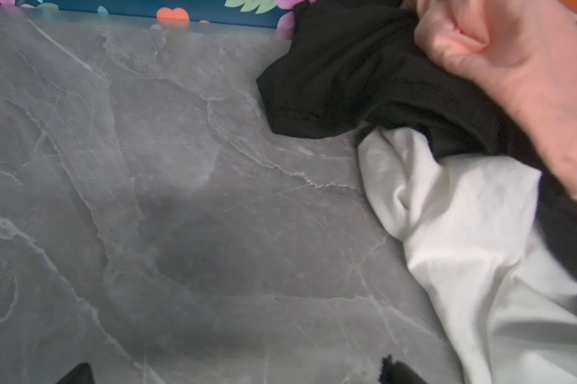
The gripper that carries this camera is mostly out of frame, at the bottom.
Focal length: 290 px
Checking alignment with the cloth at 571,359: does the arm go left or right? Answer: Right.
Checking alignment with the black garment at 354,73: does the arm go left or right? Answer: Right.
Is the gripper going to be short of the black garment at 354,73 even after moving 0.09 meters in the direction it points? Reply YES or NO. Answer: YES.
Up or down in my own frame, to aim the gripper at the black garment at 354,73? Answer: Up.
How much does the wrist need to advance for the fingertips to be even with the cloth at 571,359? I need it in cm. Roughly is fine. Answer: 4 centimeters.
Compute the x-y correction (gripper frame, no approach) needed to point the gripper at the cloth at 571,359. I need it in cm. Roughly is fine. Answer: Right by 17 centimeters, down by 4 centimeters.
